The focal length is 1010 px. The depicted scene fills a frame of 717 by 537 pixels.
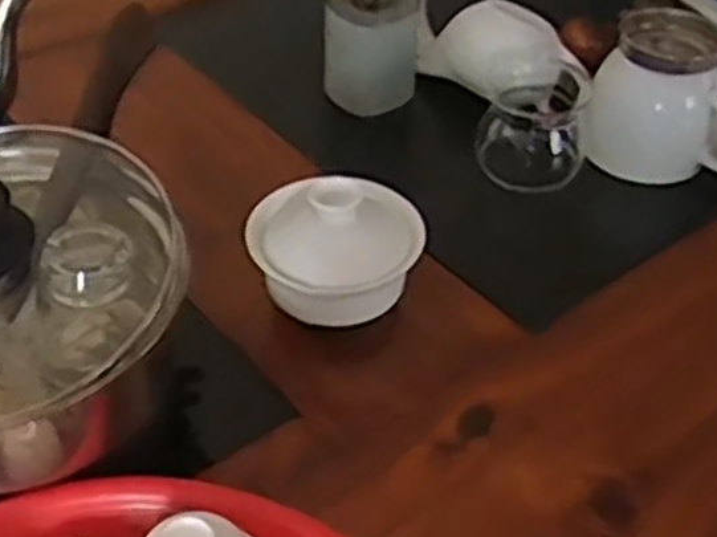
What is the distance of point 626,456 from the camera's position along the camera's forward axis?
0.457 meters

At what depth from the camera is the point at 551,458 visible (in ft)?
1.495

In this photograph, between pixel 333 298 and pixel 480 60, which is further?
pixel 480 60

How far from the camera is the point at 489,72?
24.34 inches

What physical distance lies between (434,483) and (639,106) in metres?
0.276

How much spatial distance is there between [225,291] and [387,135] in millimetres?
194

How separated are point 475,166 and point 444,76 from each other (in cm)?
7.3

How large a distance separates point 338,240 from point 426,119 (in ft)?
0.650

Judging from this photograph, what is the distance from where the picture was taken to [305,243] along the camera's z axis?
479mm

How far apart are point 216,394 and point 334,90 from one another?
0.692ft

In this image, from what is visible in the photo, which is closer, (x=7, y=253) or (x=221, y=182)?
(x=7, y=253)

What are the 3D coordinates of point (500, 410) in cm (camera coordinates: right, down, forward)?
(6.7, 6.7, 47.3)

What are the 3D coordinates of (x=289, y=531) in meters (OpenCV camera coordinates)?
(-0.027, 0.103, 0.392)

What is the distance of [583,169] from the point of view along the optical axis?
23.63 inches

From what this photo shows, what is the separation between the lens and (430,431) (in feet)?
1.526

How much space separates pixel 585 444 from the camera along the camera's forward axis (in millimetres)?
460

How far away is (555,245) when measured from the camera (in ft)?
1.898

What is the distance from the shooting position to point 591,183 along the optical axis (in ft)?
1.974

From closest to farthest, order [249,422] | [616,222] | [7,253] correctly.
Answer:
[7,253]
[616,222]
[249,422]

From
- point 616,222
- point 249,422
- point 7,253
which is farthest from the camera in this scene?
point 249,422

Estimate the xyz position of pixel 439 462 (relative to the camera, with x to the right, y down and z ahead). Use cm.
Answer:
(3.7, 8.8, 45.3)

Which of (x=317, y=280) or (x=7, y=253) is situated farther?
(x=317, y=280)

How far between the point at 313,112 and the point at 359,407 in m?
0.262
